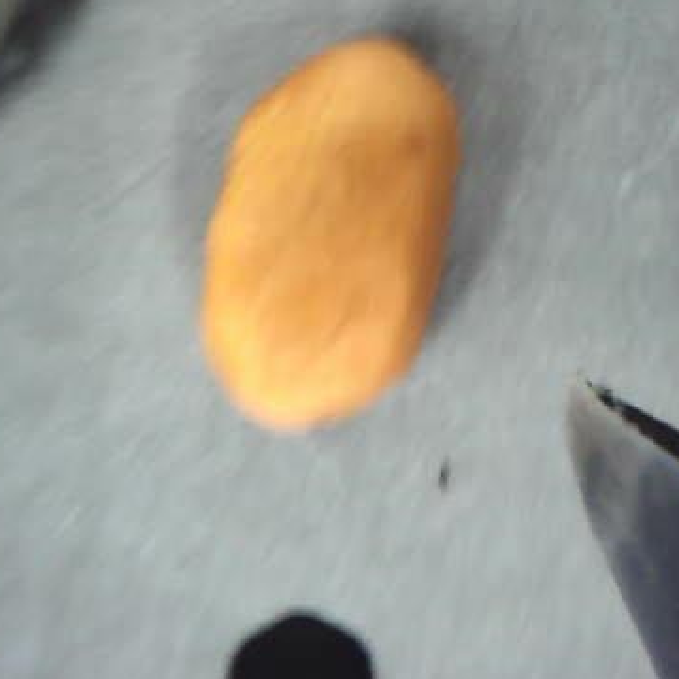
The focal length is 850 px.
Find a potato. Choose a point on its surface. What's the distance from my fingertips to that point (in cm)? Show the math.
Where the fingertips would meet: at (297, 437), depth ≈ 12.3 cm
Potato: at (334, 232), depth ≈ 19.1 cm
Forward = object depth - fingertip depth = 19.1 - 12.3 = 6.8 cm
Right of the fingertips ≈ 0.9 cm
Down from the fingertips ≈ -3.0 cm
Distance = √(forward² + right² + down²) = √(6.8² + 0.9² + (-3.0)²) = 7.5 cm
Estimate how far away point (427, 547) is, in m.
0.232
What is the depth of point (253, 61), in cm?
25.0
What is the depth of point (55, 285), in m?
0.265
